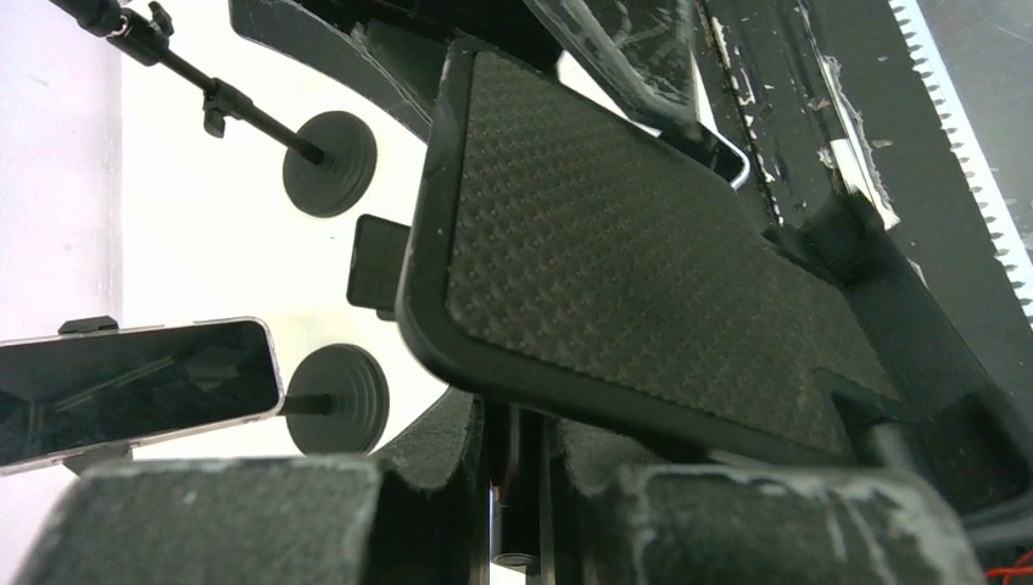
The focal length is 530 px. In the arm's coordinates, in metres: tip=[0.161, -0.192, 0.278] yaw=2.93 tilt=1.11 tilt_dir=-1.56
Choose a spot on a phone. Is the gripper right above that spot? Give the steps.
Phone: at (134, 386)
Where the gripper would land: (667, 377)
Gap right in the picture ≈ -0.279 m
Gap up in the picture ≈ -0.007 m
Picture right, in the arm's axes = (cos(yaw), sin(yaw)) = (cos(2.93), sin(2.93)) = (-0.978, 0.210)
Picture up, in the arm's axes = (-sin(yaw), cos(yaw)) = (-0.210, -0.978)
Move = gap right · picture right + gap up · picture up = -0.279 · (-0.978, 0.210) + (-0.007) · (-0.210, -0.978) = (0.274, -0.052) m
Goal = tip + move = (0.161, -0.192) + (0.274, -0.052) = (0.435, -0.244) m
Distance to move = √(0.274² + (-0.052)²) = 0.279 m
Lined up (within 0.02 m)? 0.279 ≥ 0.02, so no
